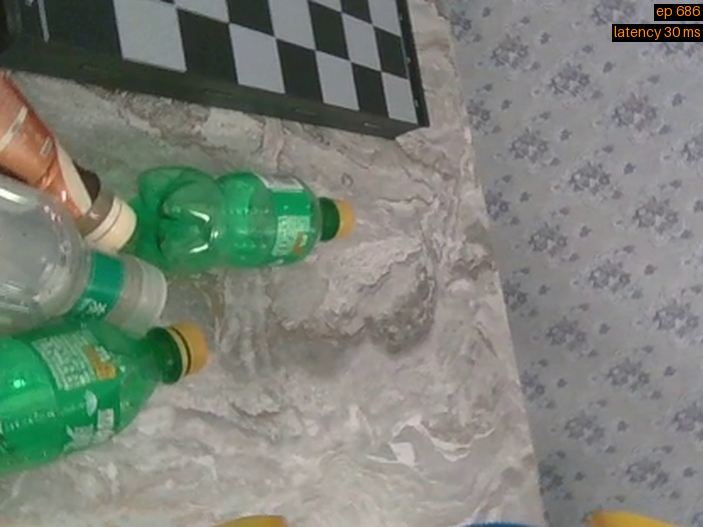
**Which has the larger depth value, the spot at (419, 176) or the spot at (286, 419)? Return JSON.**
{"answer": "spot at (419, 176)"}

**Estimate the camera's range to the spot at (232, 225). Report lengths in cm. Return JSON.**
{"answer_cm": 38.9}

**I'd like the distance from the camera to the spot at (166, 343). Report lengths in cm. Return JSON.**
{"answer_cm": 36.0}

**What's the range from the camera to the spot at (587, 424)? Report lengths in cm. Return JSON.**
{"answer_cm": 76.3}

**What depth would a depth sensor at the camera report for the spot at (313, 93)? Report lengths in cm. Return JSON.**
{"answer_cm": 49.1}

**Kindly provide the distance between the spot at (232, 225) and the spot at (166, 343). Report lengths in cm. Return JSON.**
{"answer_cm": 7.6}

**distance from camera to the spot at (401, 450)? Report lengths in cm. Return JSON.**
{"answer_cm": 55.0}

